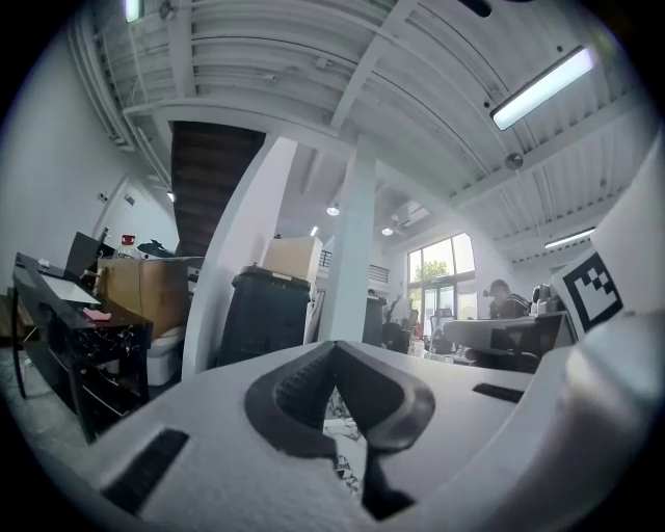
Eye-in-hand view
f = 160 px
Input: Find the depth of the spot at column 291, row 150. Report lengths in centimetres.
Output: 241.2 cm.
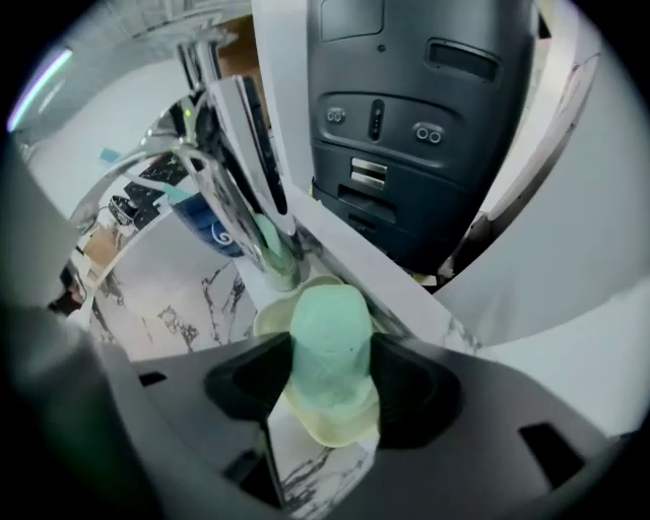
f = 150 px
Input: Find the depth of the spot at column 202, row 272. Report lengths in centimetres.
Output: 29.3 cm.
